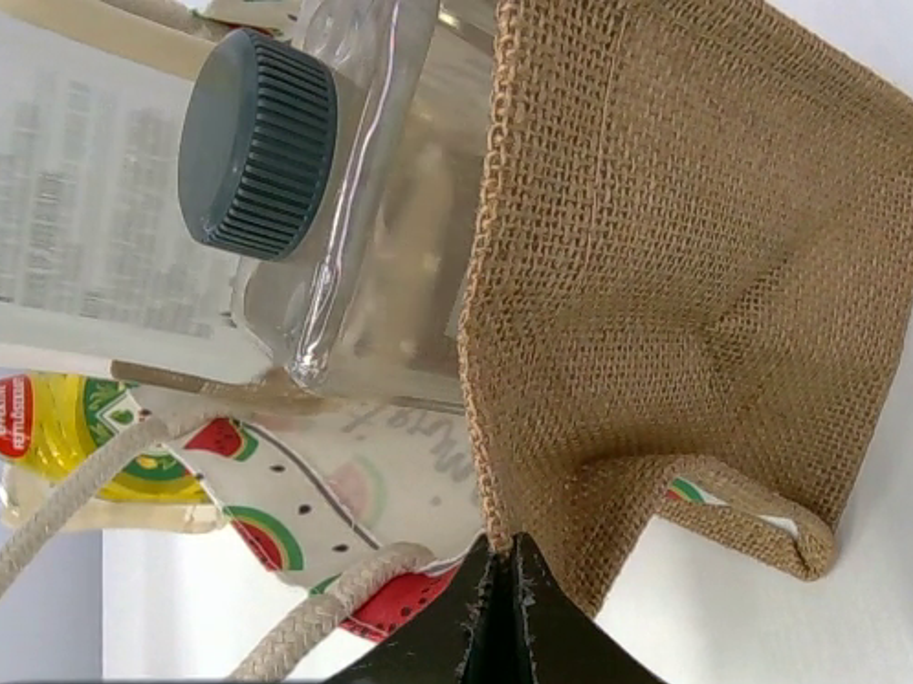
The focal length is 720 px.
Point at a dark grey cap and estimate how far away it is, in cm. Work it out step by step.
Location: (257, 149)
Edges: (231, 251), (292, 45)
Size in pixels = sqrt((292 - 231)^2 + (251 - 45)^2) = 215 px
Physical size ≈ 3.4 cm
Depth = focal length * physical size / size in pixels = 720 * 3.4 / 215 = 11.4 cm
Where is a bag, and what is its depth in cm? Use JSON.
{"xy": [706, 275], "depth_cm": 16.2}
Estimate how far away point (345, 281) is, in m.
0.120
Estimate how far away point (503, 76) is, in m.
0.107
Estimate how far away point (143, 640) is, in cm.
70.1
